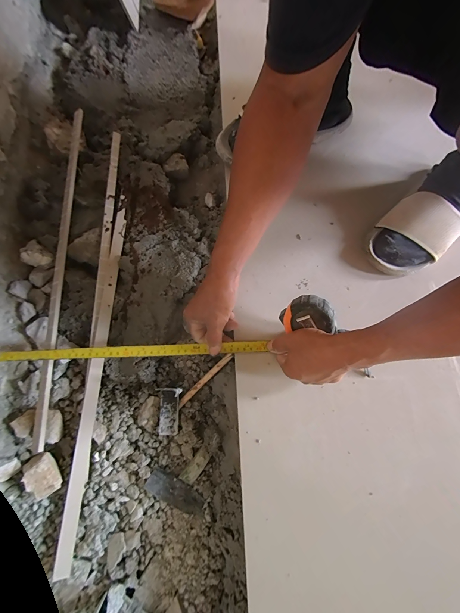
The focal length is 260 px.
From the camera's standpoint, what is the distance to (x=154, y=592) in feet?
1.22

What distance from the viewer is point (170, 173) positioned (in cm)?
52.1

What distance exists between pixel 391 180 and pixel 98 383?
63.2 cm

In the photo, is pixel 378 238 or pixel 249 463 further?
pixel 378 238

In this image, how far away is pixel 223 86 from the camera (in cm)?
54.8

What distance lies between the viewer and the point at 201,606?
374 mm

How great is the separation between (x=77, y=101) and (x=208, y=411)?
65.7cm

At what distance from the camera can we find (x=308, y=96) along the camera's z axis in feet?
0.83

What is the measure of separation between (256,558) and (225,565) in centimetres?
7.6

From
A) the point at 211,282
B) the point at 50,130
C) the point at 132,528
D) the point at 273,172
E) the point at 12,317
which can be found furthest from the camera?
the point at 50,130

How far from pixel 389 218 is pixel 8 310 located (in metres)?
0.65

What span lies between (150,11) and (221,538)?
1.07 meters

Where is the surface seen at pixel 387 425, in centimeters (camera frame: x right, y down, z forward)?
(22.9, 17.4, 38.1)

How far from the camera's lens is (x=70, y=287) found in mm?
435

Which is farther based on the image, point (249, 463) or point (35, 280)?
point (35, 280)

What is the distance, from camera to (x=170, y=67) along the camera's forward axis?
582mm

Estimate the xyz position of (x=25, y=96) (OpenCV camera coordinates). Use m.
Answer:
(-0.378, -0.388, 0.483)

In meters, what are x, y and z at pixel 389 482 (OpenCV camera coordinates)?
(0.218, 0.241, 0.358)

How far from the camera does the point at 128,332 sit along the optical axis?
1.446 feet

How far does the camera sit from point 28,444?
1.285 ft

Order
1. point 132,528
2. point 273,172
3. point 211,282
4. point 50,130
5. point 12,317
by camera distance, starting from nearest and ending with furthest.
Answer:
point 273,172, point 211,282, point 132,528, point 12,317, point 50,130

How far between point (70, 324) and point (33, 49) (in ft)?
1.79

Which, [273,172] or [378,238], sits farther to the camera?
[378,238]
